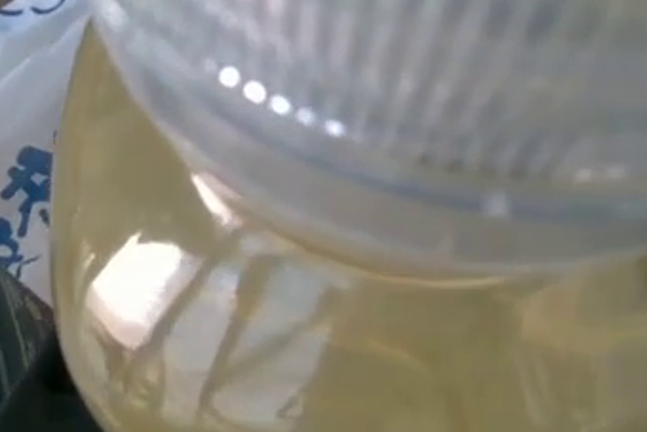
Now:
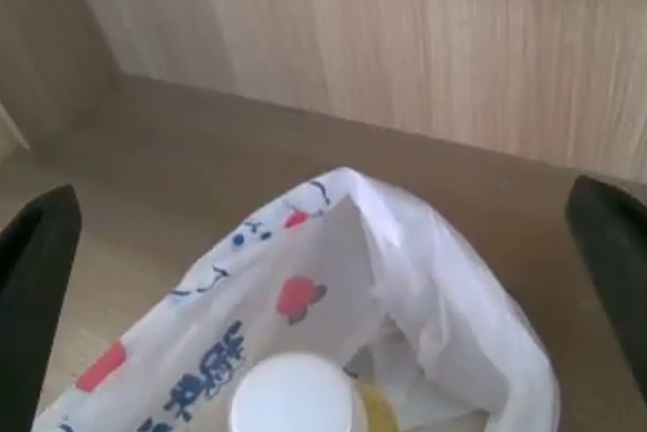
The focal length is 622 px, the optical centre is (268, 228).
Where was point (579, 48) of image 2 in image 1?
out of view
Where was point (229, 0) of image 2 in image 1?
out of view
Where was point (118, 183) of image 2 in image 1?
out of view
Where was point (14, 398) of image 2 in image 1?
on the gripper
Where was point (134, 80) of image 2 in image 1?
out of view
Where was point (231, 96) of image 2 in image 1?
out of view
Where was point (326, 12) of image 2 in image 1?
out of view
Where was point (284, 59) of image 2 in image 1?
out of view
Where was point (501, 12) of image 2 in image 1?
out of view
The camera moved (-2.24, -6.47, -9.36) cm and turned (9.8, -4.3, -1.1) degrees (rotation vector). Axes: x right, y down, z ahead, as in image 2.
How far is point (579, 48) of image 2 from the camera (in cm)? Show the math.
Same point in image 1: out of view, so can't triangulate
Depth by eye: about 40.1 cm
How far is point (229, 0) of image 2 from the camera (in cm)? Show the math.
Same point in image 1: out of view, so can't triangulate
Depth by eye: about 56.1 cm
